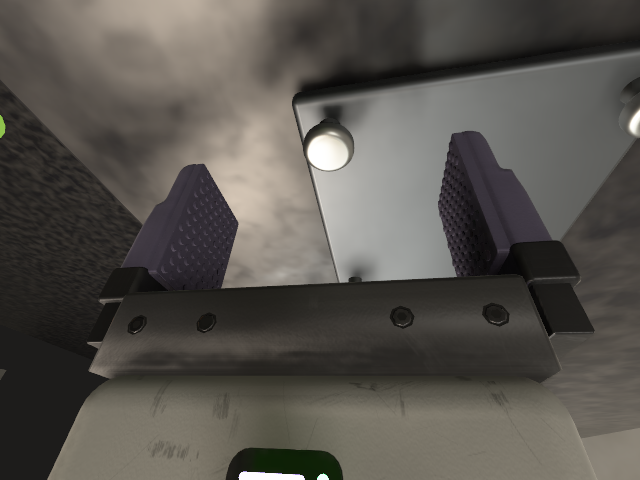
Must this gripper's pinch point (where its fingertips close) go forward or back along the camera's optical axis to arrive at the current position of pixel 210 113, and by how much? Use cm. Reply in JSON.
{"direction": "forward", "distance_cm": 4.4}

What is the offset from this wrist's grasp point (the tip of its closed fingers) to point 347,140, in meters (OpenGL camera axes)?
(0.010, 0.025, -0.016)

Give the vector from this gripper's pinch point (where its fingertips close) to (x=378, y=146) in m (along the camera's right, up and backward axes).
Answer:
(0.030, 0.030, -0.042)

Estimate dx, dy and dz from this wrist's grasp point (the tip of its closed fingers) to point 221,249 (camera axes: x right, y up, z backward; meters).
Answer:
(-0.045, -0.027, -0.001)

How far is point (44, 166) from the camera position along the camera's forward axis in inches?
58.09

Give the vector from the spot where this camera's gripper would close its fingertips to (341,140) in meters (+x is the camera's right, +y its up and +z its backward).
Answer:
(0.007, 0.024, -0.015)

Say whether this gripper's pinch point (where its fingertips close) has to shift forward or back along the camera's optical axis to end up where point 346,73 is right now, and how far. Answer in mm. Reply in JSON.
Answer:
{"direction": "forward", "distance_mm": 23}

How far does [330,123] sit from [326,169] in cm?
2.3

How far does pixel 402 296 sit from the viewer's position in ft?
0.21

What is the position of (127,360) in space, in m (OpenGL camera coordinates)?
(-0.042, -0.026, -0.066)

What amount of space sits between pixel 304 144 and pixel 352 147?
0.02 metres

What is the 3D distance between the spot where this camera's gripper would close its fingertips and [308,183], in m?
0.09

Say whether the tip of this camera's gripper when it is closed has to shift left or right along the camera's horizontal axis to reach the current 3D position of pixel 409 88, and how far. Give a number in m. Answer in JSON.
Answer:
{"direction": "right", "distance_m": 0.040}

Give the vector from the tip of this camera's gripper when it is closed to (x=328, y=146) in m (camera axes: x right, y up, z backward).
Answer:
(0.001, 0.022, -0.018)

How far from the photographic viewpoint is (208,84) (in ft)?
0.53

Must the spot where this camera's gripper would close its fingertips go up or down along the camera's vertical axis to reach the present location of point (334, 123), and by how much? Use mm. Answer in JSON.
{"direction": "up", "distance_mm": 32}

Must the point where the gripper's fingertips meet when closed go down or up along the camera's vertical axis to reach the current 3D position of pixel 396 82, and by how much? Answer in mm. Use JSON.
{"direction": "up", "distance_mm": 53}

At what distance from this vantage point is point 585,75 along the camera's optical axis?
0.14 metres

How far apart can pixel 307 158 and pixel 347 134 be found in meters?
0.02

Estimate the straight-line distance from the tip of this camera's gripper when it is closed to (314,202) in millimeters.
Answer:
98
